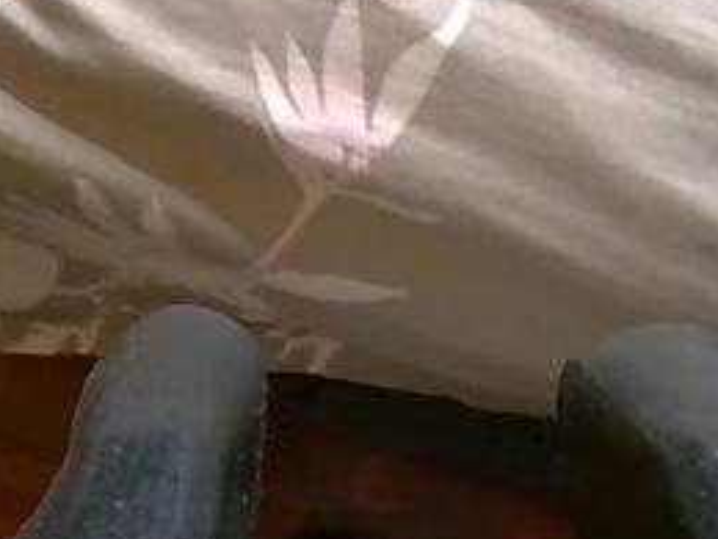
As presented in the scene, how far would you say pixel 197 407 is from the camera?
7.9cm

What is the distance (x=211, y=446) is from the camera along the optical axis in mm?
76

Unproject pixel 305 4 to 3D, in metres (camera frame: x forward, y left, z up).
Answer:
(0.266, 0.013, 0.063)

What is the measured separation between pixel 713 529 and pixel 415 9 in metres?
0.213

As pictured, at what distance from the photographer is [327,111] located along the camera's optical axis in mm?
269

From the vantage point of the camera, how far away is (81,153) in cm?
27.9

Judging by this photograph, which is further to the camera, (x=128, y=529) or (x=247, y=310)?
(x=247, y=310)

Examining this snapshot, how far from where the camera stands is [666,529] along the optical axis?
0.074 meters

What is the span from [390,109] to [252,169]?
0.122ft

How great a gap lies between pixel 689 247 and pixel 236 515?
22.1cm

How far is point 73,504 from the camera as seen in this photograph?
68mm

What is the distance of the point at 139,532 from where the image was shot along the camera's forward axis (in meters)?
0.065

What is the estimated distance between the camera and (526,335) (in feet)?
0.973

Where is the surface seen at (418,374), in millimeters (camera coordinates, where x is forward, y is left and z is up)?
(320, -17, -30)

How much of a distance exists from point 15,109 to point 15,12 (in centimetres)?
2.4

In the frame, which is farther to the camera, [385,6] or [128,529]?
[385,6]

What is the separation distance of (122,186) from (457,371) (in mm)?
105

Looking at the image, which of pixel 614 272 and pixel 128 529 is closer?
pixel 128 529

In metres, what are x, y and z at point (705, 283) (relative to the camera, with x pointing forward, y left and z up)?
(0.278, -0.085, -0.004)

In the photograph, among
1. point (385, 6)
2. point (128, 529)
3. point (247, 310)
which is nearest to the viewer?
point (128, 529)

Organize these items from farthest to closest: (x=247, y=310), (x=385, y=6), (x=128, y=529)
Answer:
(x=247, y=310) > (x=385, y=6) > (x=128, y=529)

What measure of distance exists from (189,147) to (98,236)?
4.8 cm

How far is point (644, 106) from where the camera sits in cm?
26.9
